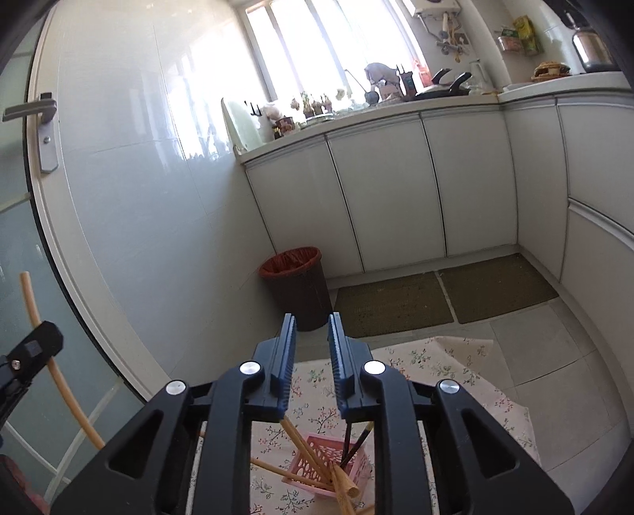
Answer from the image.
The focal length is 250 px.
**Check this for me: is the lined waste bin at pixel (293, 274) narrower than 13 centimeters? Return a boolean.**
False

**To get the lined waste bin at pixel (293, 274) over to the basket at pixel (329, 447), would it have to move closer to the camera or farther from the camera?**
closer

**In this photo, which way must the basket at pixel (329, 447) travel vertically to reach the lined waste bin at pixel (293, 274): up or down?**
up

